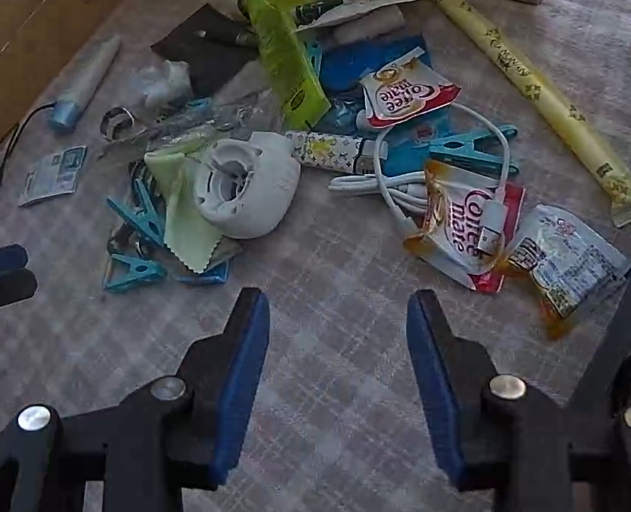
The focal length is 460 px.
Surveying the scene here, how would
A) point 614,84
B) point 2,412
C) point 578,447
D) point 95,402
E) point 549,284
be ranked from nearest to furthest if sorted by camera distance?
point 578,447, point 549,284, point 614,84, point 95,402, point 2,412

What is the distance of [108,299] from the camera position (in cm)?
33.4

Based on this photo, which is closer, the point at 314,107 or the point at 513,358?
the point at 513,358

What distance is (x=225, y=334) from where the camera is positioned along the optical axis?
0.10 meters

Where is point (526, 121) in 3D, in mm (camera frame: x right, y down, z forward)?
(129, -79, 253)

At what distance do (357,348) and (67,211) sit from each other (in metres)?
0.32

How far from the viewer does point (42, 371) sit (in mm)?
334

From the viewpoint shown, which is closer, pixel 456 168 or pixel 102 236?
pixel 456 168

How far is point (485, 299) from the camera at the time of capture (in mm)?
229

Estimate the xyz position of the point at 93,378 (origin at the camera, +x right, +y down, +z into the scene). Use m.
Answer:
(-0.164, 0.097, 0.310)

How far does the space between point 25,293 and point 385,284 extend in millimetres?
215

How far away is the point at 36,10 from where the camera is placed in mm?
489

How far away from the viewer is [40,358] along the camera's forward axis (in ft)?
1.12

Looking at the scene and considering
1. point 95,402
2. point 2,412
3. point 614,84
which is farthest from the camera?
point 2,412

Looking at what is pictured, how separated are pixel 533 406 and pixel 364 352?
173 millimetres

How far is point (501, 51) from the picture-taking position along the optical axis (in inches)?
10.44

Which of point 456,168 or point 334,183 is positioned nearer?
point 456,168

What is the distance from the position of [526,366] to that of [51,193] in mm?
441

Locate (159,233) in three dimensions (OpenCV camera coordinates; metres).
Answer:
(-0.112, -0.014, 0.320)

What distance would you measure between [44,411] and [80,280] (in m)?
0.32

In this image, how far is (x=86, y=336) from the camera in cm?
32.8

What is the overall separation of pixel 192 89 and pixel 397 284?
0.836 feet

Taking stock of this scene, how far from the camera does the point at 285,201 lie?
281mm
